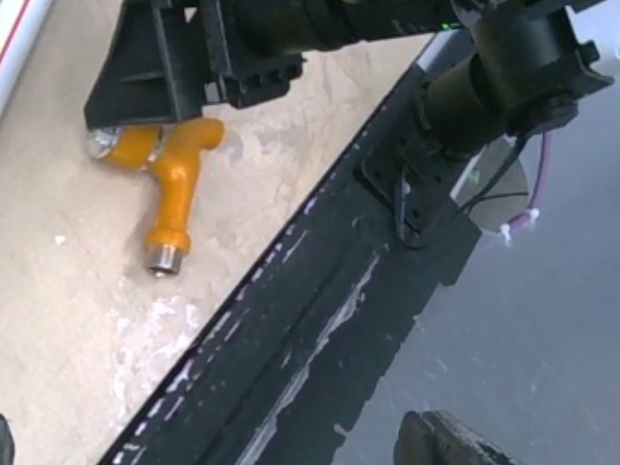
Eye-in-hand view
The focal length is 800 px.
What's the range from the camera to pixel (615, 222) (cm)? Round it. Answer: 72 cm
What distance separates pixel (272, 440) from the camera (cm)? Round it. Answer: 47 cm
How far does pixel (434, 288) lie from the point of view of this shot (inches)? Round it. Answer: 23 in
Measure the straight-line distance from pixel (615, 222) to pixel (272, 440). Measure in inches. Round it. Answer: 16 in
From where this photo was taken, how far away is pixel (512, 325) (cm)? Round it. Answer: 61 cm
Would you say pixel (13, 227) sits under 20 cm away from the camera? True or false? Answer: false
